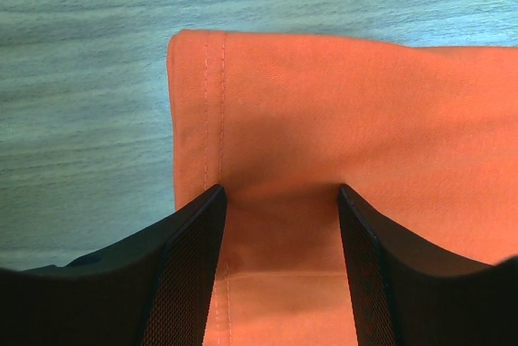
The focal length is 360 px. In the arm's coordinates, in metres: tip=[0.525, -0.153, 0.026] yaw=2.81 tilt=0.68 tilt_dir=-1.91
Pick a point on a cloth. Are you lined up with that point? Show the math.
Cloth: pixel (459, 142)
Spot straight below the gripper: (279, 192)
Error right in the picture ≈ 0.072 m
Error up in the picture ≈ 0.022 m
Picture right, in the arm's axes = (cos(yaw), sin(yaw)) = (cos(2.81), sin(2.81)) = (-0.946, 0.326)
Picture up, in the arm's axes = (-sin(yaw), cos(yaw)) = (-0.326, -0.946)
Move = error right * picture right + error up * picture up = 0.072 * (-0.946, 0.326) + 0.022 * (-0.326, -0.946) = (-0.075, 0.003) m
New position = tip + move = (0.525, -0.153) + (-0.075, 0.003) = (0.450, -0.150) m
Length of the move = sqrt((-0.075)^2 + 0.003^2) = 0.075 m
Lined up (within 0.02 m)? 0.075 >= 0.02, so no
